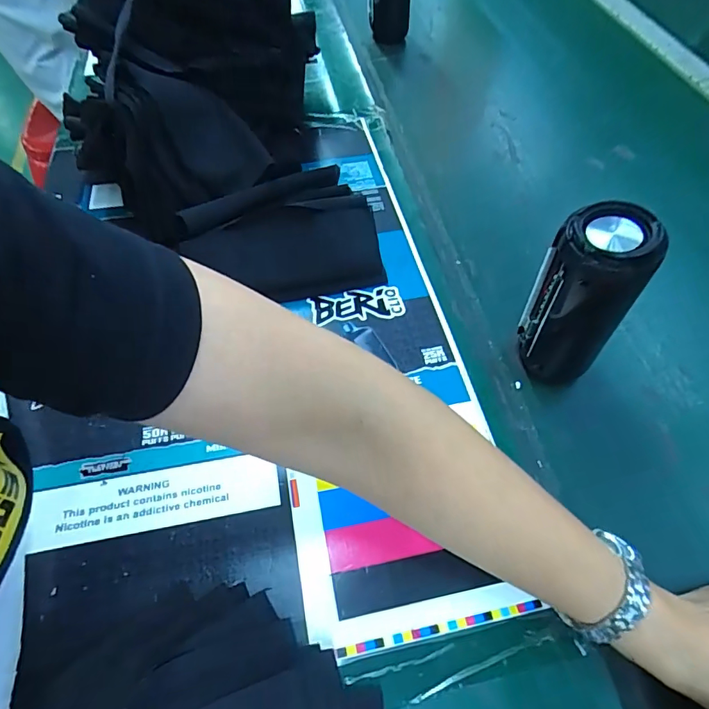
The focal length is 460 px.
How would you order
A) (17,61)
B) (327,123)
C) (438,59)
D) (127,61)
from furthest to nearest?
(17,61), (438,59), (327,123), (127,61)

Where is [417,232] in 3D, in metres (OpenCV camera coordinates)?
(0.064, -0.124, 0.464)

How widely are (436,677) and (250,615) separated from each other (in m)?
0.12

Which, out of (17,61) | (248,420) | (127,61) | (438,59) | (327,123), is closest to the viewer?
(248,420)

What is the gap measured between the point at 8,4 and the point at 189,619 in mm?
966

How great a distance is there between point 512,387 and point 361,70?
49.7cm

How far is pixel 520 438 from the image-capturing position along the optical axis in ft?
1.18

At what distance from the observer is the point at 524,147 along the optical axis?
0.55 meters

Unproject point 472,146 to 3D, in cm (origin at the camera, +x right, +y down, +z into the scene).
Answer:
(14.7, -25.9, 56.9)

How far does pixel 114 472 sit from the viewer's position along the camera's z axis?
0.33 m

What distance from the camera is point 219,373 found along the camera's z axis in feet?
0.59

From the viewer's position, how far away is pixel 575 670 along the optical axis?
0.27 metres

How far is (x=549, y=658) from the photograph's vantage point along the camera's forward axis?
0.27 m

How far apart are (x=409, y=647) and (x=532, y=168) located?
510mm

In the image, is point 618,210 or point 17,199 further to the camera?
point 618,210

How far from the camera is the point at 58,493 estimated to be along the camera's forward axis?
31.4 cm

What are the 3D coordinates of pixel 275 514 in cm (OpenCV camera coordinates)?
(-5.4, 11.0, 31.4)

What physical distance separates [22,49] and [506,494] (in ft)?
3.42

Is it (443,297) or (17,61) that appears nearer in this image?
(443,297)

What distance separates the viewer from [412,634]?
0.28 meters

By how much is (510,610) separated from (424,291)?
264 mm

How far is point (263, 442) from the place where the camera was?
21.5 centimetres

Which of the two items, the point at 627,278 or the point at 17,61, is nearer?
the point at 627,278
